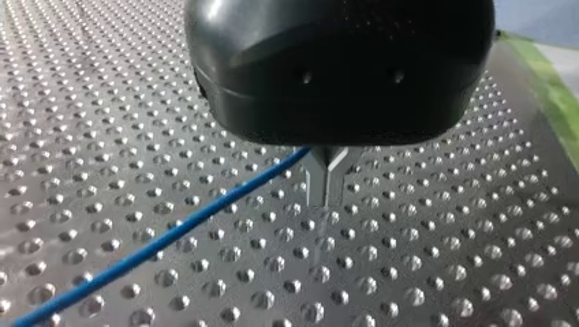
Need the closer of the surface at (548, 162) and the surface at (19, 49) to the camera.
The surface at (548, 162).
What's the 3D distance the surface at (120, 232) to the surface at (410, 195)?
6.0 inches.
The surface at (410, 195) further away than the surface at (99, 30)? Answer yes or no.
No.
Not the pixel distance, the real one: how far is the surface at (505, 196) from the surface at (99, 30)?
15.2 inches.
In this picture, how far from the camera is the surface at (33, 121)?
10.0 inches.
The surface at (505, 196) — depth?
9.6 inches.
